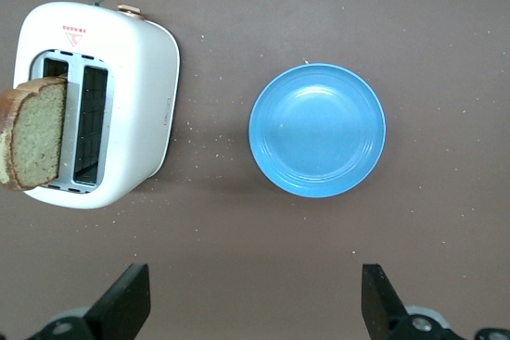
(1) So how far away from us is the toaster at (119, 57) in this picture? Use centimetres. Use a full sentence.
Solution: Looking through the camera, the toaster at (119, 57) is about 36.7 centimetres away.
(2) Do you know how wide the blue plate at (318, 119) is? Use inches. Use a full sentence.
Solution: The blue plate at (318, 119) is approximately 7.8 inches in width.
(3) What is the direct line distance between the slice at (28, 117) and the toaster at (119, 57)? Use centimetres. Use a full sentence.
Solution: The distance of the slice at (28, 117) from the toaster at (119, 57) is about 10.0 centimetres.
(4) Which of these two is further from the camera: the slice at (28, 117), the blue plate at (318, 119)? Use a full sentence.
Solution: Between the slice at (28, 117) and the blue plate at (318, 119), the greater distance from the camera belongs to the blue plate.
